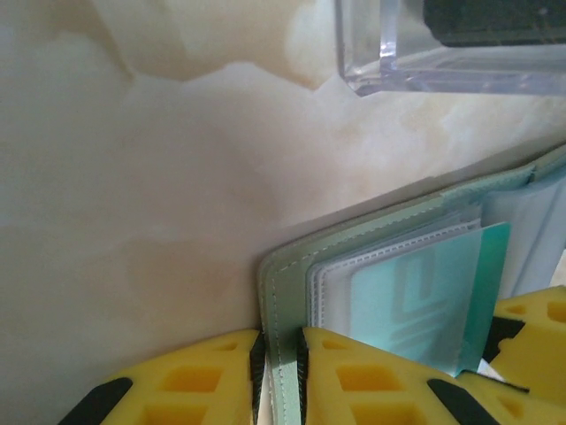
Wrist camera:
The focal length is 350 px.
[request] Depth estimate for the surface at (332, 148), please.
A. 5.8 inches
B. 3.1 inches
[reply] B
[request] distance from camera to the surface at (401, 360)?
A. 1.9 inches
B. 2.8 inches
[reply] B
[request] Is the surface at (389, 234) in excess of 9 inches from the lens?
A. Yes
B. No
[reply] B
